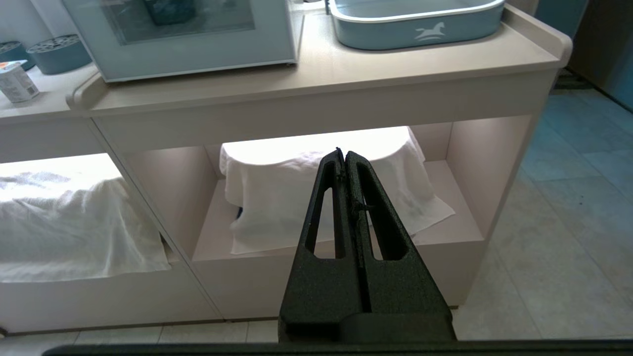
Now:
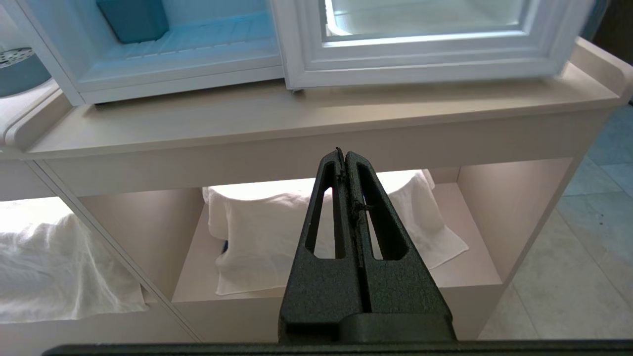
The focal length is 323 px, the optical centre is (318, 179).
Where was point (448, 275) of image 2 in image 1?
[437, 235]
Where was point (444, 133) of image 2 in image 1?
[425, 91]
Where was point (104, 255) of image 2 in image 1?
[133, 218]
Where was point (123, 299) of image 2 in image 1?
[149, 259]
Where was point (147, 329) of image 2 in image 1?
[167, 291]
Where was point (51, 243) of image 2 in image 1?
[86, 208]
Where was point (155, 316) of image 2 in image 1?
[175, 276]
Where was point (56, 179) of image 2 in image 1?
[107, 136]
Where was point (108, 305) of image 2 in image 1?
[134, 264]
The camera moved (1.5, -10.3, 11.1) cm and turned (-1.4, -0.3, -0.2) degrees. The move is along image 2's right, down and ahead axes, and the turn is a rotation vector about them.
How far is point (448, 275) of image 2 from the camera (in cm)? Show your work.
Same point in image 1: (437, 235)
Lens distortion: small
Without the rotation = (437, 235) rotated by (1.4, 0.3, 0.2) degrees = (438, 227)
Shift in y = 227 − 275 = -48 px
Pixels from centre = 227 − 179 = 48 px
Depth = (focal length × move down − pixels from centre × move ahead) / shift = (323 × (-10.3) − 48 × 11.1) / (-48) = (-3326.9 − 532.8) / (-48) = -3859.7 / (-48) = 80.4 cm
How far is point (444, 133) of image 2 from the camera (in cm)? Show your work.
Same point in image 1: (425, 91)
Lens distortion: small
Without the rotation = (425, 91) rotated by (1.4, 0.3, 0.2) degrees = (428, 83)
Shift in y = 83 − 133 = -50 px
Pixels from centre = 83 − 179 = -96 px
Depth = (focal length × move down − pixels from centre × move ahead) / shift = (323 × (-10.3) − (-96) × 11.1) / (-50) = (-3326.9 − (-1065.6)) / (-50) = -2261.3 / (-50) = 45.2 cm
